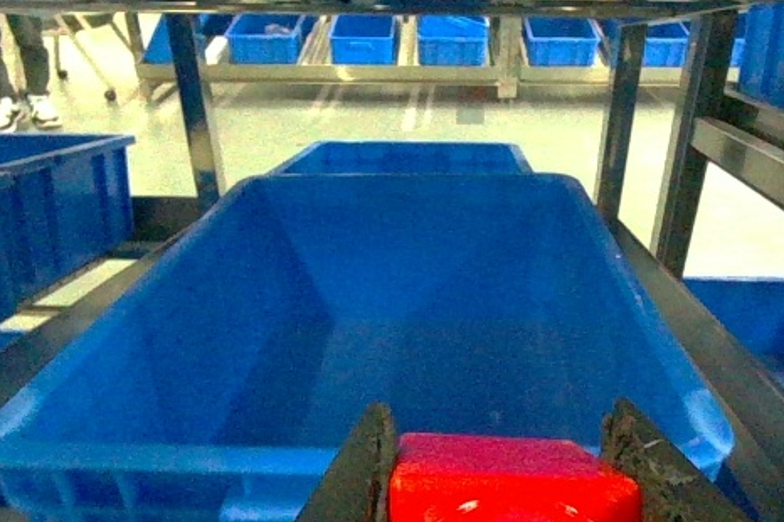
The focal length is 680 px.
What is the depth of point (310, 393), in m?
0.614
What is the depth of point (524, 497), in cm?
7.7
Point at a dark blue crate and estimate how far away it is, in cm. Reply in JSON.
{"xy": [296, 271], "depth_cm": 71.0}
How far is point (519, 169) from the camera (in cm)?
93.2
